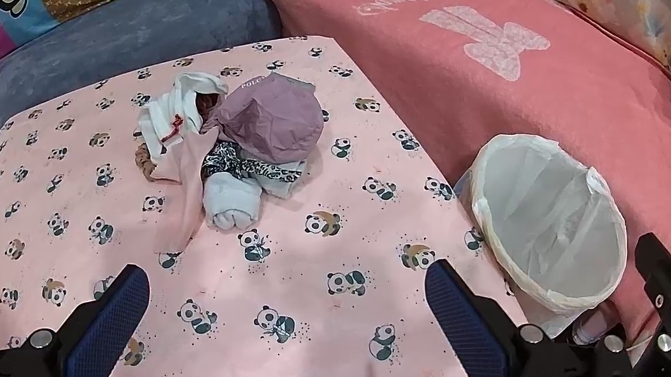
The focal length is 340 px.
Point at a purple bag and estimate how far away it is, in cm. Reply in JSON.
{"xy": [272, 115], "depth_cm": 30.2}
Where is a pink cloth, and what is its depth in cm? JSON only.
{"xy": [471, 56], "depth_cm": 45.7}
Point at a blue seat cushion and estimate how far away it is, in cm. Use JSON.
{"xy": [184, 16], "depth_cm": 71.6}
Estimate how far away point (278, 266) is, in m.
0.304
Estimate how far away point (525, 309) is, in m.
0.268
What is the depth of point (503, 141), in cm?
37.2
